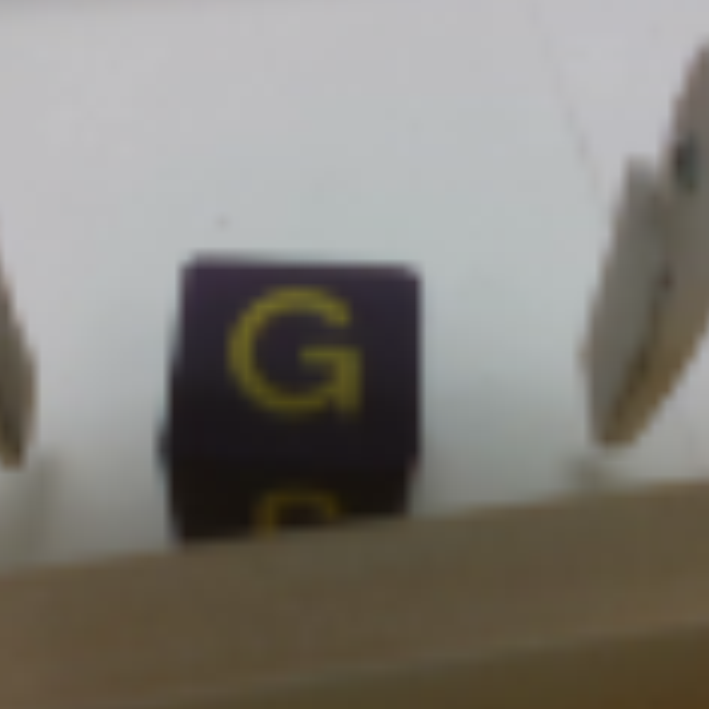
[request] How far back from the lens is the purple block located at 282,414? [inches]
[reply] 6.2 inches.
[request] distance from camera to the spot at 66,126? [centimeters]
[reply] 22.4 centimeters.
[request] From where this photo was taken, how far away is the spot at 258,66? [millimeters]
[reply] 235 millimeters.
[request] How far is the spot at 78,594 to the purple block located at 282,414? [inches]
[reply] 1.8 inches.
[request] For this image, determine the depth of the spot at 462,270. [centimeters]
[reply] 21.3 centimeters.
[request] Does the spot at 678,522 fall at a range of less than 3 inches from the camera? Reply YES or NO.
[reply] NO.
